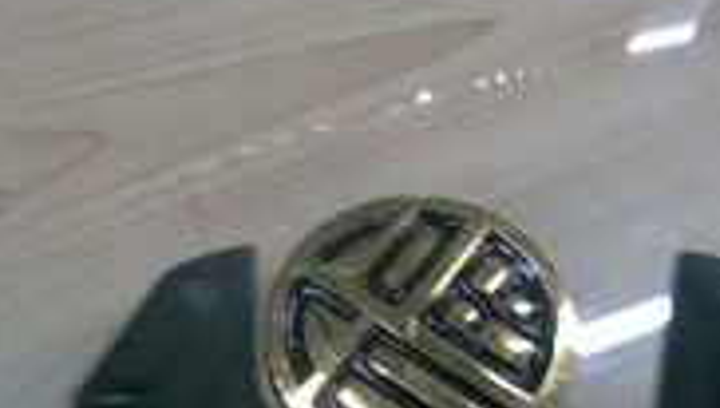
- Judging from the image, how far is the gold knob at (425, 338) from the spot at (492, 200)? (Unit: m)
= 0.055
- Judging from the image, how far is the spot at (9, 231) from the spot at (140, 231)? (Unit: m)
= 0.021
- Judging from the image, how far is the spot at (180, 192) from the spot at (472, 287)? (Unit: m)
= 0.065
